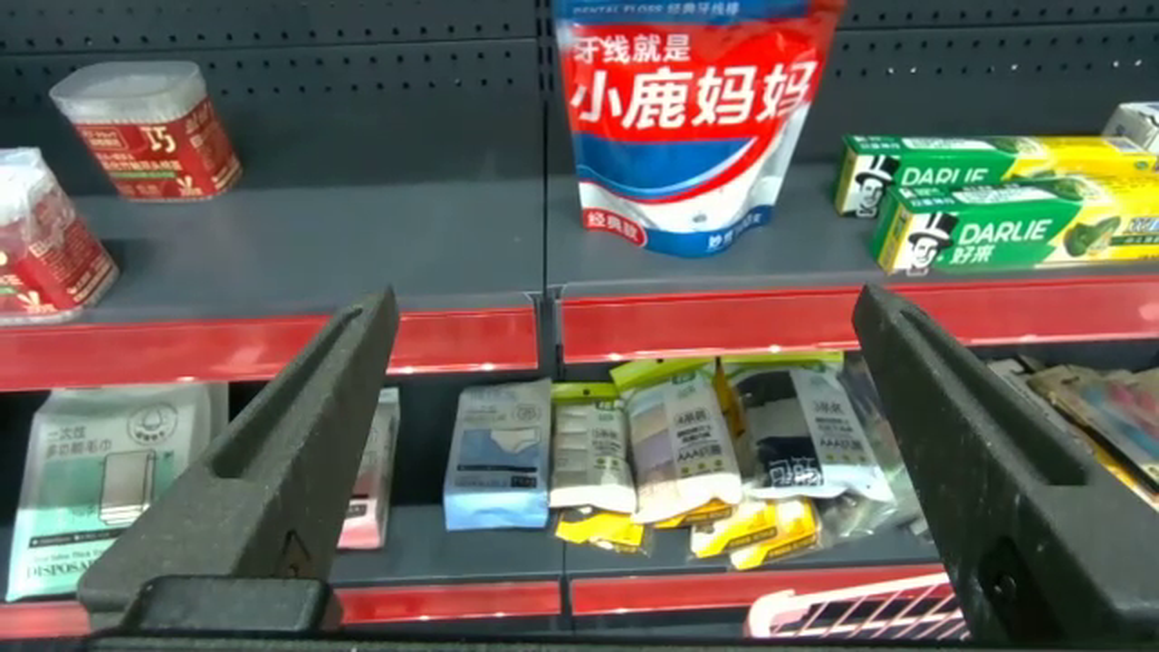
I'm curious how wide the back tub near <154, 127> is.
roughly 3.5 inches

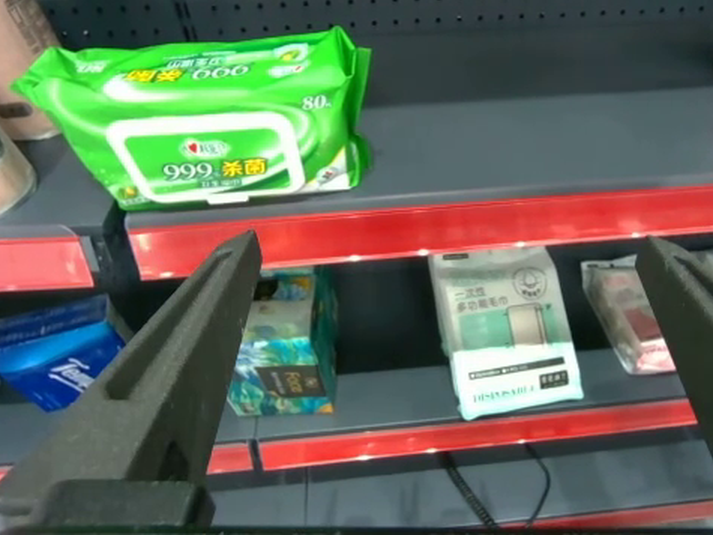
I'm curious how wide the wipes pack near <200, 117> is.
roughly 4.3 inches

